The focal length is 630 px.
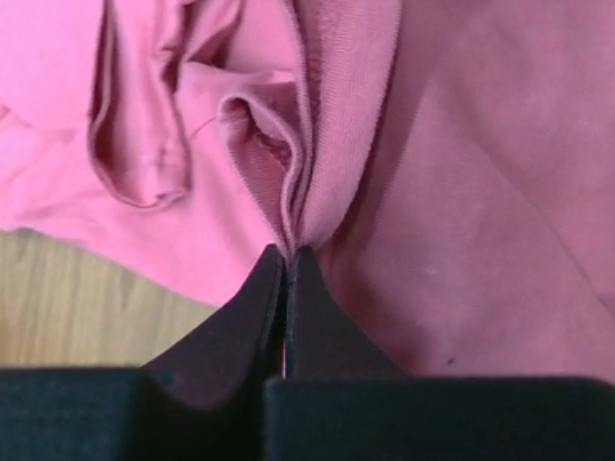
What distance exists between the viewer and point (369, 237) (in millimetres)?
177

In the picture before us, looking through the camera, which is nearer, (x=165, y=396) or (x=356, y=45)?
(x=165, y=396)

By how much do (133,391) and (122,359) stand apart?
0.330m

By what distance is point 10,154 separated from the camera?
1.180 ft

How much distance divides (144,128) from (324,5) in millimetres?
182

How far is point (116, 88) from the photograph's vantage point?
0.318 meters

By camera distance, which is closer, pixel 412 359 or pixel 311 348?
pixel 311 348

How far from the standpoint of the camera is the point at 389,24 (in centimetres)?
13.8

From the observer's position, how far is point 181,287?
0.305 meters

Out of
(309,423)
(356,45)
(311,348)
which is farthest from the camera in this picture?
(356,45)

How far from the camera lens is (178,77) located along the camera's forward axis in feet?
0.955

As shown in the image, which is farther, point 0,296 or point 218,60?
point 0,296

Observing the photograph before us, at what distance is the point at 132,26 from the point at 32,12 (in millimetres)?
79

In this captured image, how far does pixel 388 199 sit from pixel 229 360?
10.0 centimetres

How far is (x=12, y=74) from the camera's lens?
0.345 metres

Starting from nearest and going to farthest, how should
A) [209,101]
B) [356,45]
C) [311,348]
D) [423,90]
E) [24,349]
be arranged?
[311,348] < [356,45] < [423,90] < [209,101] < [24,349]

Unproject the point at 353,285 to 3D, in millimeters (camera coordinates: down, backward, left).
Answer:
(15, -180, -13)

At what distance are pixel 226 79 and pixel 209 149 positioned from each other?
0.105 feet

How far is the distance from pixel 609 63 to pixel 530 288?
0.075 m

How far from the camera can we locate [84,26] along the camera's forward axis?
32.3cm

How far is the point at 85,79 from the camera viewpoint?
0.317 metres

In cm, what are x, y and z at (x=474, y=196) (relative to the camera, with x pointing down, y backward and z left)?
(-1.0, -17.8, -4.8)

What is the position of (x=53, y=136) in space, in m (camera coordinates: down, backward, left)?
(-0.052, -0.342, 0.139)
